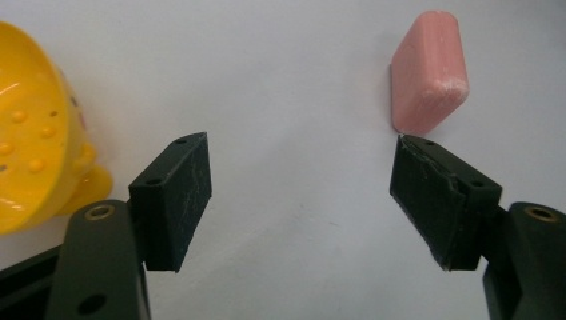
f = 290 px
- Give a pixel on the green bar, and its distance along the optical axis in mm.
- I can't find the green bar in this picture.
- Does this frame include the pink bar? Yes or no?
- yes
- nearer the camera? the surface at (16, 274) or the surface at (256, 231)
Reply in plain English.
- Looks like the surface at (16, 274).
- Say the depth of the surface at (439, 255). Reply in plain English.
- About 82 millimetres.
